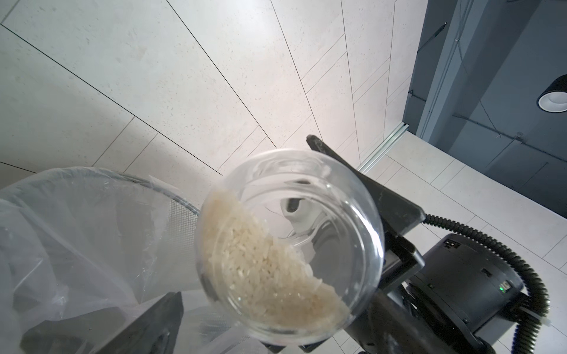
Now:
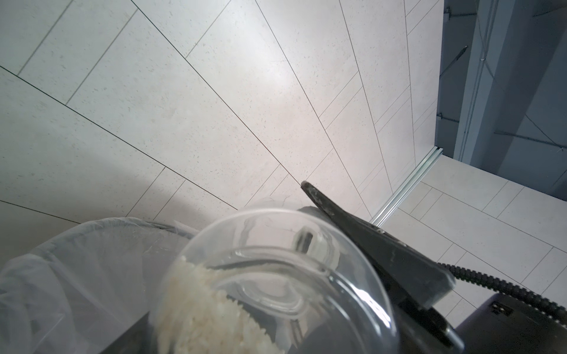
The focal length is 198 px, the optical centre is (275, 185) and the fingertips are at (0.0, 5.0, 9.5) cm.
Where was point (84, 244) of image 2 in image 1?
[53, 192]
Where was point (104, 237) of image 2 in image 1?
[74, 186]
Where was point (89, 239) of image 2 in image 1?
[57, 187]
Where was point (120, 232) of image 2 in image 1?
[90, 182]
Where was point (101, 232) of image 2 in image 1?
[70, 181]
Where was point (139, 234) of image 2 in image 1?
[111, 186]
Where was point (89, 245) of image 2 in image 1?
[59, 193]
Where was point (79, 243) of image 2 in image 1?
[47, 190]
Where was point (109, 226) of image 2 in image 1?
[78, 175]
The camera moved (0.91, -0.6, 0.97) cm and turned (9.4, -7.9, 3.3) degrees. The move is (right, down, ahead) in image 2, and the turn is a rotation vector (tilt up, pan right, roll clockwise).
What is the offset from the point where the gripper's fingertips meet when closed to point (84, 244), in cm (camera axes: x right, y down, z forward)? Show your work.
Same point in image 1: (53, 192)
Lens distortion: small
With the camera's turn undone = (53, 192) rotated by (-9.4, 7.9, -3.3) degrees = (104, 233)
Disparity in x = 104 - 84 = 20 px
Pixels from centre = 104 - 275 = -171 px
Depth = (focal length * move right - pixels from centre * move ahead) / disparity = (198 * 0.91 - (-171) * 0.97) / 20 = (180.18 - (-165.87)) / 20 = 346.05 / 20 = 17.3 cm
Right of the camera ≈ -16.7 cm
Down from the camera ≈ 4.8 cm
Offset = (right, down, depth) - fingertips = (-16.7, 4.8, 17.3) - (0.0, 5.0, 9.5) = (-16.7, -0.2, 7.8) cm
Between the fingers? no
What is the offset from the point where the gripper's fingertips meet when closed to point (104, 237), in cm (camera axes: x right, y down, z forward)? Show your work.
Same point in image 1: (74, 186)
Lens distortion: small
With the camera's turn undone = (74, 186) rotated by (-9.4, 7.9, -3.3) degrees = (121, 227)
Disparity in x = 121 - 104 = 17 px
Pixels from centre = 121 - 275 = -154 px
Depth = (focal length * move right - pixels from centre * move ahead) / disparity = (198 * 0.91 - (-154) * 0.97) / 17 = (180.18 - (-149.38)) / 17 = 329.56 / 17 = 19.4 cm
Right of the camera ≈ -16.8 cm
Down from the camera ≈ 4.7 cm
Offset = (right, down, depth) - fingertips = (-16.8, 4.7, 19.4) - (0.0, 5.0, 9.5) = (-16.8, -0.3, 9.9) cm
Between the fingers? no
